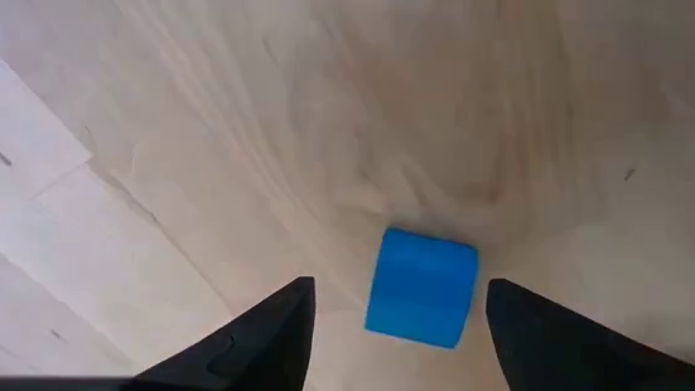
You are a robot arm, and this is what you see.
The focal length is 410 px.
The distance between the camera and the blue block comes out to 11.6 cm.
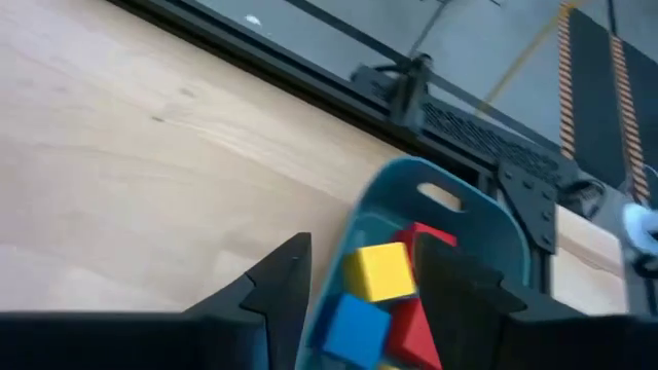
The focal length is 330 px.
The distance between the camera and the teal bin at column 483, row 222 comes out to 20.9 cm.
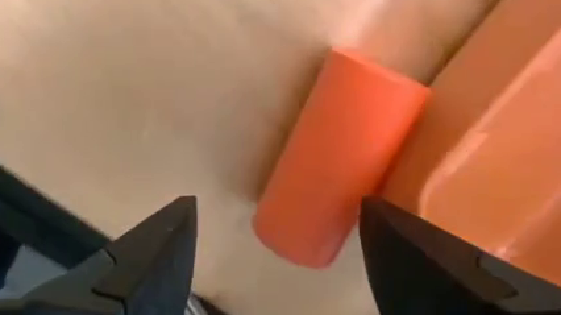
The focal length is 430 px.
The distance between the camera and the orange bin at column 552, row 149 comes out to 14.6 cm.
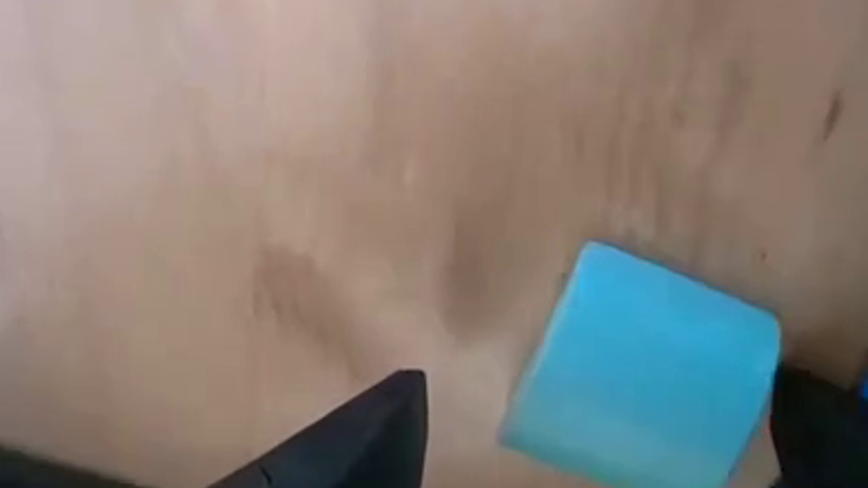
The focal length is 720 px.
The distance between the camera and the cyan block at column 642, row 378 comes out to 9.2 cm.
